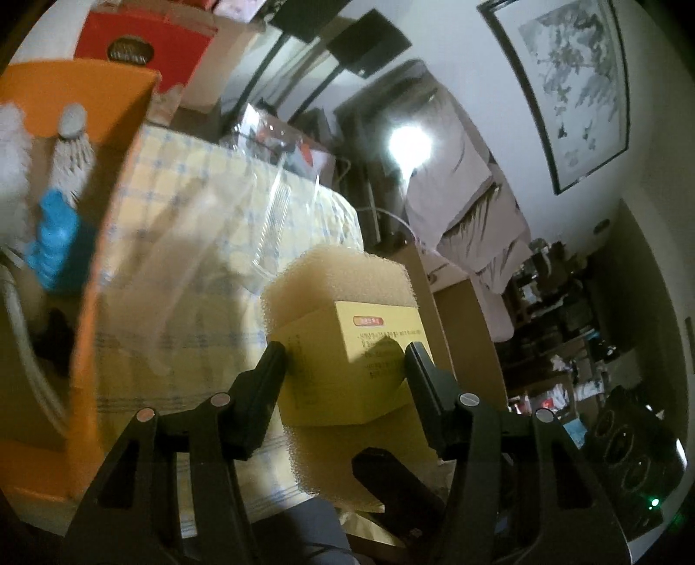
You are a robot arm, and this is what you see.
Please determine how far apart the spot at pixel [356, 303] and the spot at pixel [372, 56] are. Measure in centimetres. 81.5 cm
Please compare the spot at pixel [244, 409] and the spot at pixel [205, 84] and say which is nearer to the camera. The spot at pixel [244, 409]
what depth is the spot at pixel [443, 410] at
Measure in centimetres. 7.5 cm
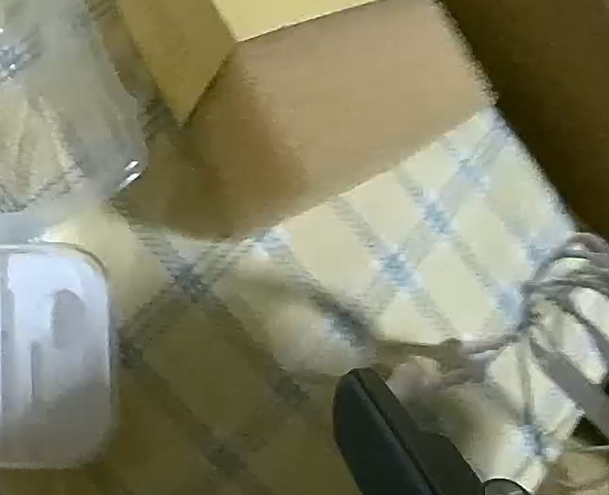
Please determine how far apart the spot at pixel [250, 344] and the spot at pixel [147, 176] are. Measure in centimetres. 7.3 cm
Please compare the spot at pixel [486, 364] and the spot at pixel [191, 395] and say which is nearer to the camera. The spot at pixel [191, 395]
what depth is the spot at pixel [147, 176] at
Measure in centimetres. 20.9 cm
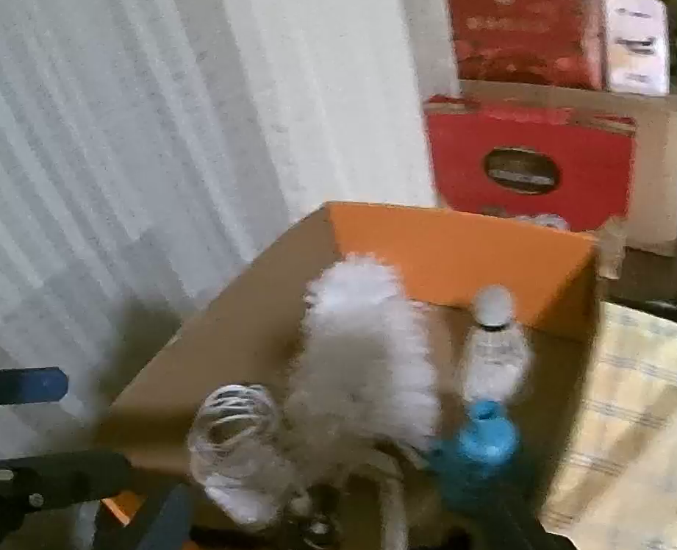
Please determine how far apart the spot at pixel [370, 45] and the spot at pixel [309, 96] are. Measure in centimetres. 11.8 cm
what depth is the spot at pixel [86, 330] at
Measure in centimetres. 43.0 cm
